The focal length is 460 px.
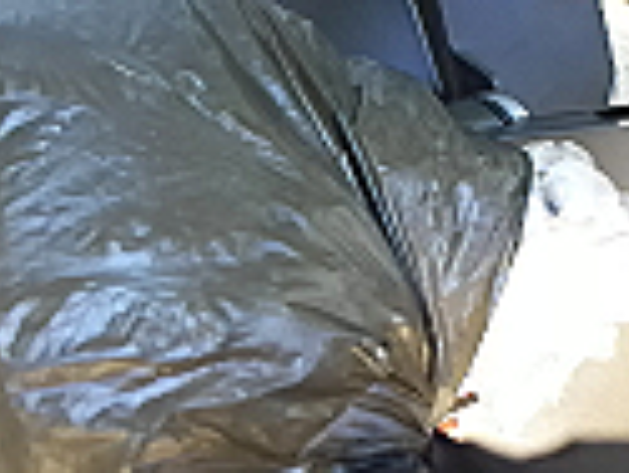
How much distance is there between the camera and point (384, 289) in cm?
12.4

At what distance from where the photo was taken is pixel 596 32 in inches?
22.11

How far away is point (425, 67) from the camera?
0.499 metres

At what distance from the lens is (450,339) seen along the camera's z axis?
13.2 centimetres

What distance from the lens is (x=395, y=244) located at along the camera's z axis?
0.131 meters

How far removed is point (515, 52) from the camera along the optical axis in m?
0.523

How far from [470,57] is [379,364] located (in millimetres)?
472

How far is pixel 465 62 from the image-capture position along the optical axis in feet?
1.633

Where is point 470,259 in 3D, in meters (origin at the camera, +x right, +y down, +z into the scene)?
(0.046, 0.007, 0.135)

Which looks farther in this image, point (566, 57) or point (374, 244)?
point (566, 57)

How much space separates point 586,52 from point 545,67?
67 millimetres

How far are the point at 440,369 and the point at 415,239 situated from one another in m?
0.039

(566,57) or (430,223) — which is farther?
(566,57)

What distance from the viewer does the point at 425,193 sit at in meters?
0.135

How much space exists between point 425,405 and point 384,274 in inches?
1.53

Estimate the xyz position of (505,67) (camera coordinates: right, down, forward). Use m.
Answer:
(0.218, -0.193, 0.519)

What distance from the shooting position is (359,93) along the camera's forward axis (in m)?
0.154

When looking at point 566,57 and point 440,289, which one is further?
point 566,57

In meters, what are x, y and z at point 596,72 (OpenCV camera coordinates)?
(0.351, -0.204, 0.566)

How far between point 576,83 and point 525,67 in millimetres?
80

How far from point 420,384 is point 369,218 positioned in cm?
4.8
